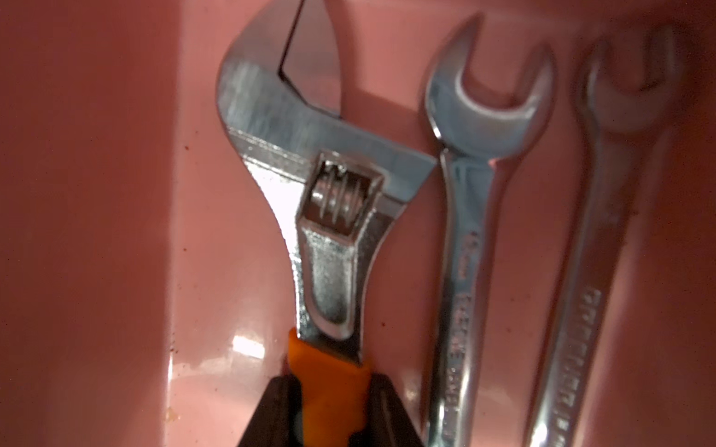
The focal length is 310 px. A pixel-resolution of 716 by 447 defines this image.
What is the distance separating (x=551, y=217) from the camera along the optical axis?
0.316 feet

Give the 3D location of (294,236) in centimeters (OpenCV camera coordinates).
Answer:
(-1.7, 0.3, 8.2)

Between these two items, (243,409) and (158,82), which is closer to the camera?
(158,82)

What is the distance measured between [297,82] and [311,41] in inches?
0.42

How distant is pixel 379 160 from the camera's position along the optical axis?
0.078 meters

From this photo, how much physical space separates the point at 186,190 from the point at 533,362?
0.119m

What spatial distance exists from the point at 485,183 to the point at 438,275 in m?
0.029

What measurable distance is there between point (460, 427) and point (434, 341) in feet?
0.092

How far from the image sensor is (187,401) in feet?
0.332

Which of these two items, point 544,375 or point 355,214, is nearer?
point 355,214

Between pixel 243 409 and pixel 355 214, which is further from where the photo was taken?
pixel 243 409

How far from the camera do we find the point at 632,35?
0.088 meters

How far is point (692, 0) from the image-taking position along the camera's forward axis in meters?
0.087

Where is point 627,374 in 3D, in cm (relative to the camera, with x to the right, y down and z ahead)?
(8.3, 4.3, 10.5)

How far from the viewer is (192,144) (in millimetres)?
88

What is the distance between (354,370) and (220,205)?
5.9 centimetres

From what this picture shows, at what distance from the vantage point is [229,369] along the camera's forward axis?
3.94 inches

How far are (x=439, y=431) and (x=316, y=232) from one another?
0.073 m

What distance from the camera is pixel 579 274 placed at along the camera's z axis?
9.8 centimetres

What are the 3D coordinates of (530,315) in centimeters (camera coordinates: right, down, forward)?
(5.2, 2.6, 10.1)

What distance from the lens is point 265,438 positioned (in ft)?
0.225
